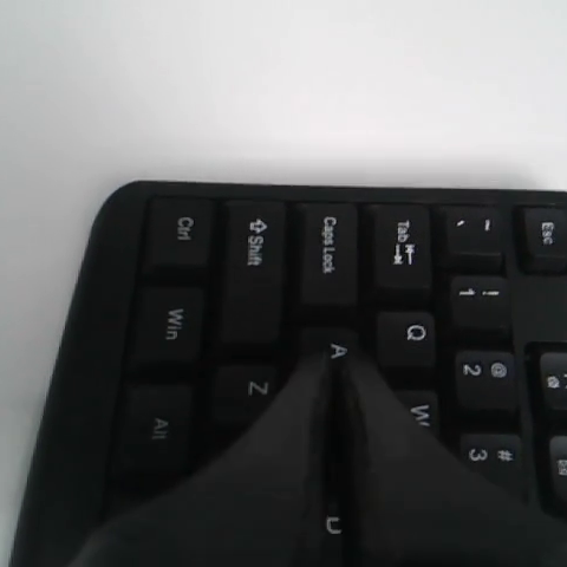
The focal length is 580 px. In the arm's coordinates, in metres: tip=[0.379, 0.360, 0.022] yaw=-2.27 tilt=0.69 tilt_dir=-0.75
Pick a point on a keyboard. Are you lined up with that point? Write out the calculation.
Keyboard: at (187, 295)
Going straight down, the gripper lands at: (324, 430)
Error right in the image ≈ -0.036 m
Error up in the image ≈ 0.030 m
Image right, in the arm's axes = (cos(yaw), sin(yaw)) = (cos(-2.27), sin(-2.27)) = (-0.644, -0.765)
Image up, in the arm's axes = (-sin(yaw), cos(yaw)) = (0.765, -0.644)
Move = error right × image right + error up × image up = -0.036 × (-0.644, -0.765) + 0.030 × (0.765, -0.644) = (0.046, 0.008) m
Target = tip + move = (0.379, 0.360) + (0.046, 0.008) = (0.425, 0.368) m
Length of the move = √(0.046² + 0.008²) = 0.047 m
Lined up (within 0.02 m)? 0.047 ≥ 0.02, so no
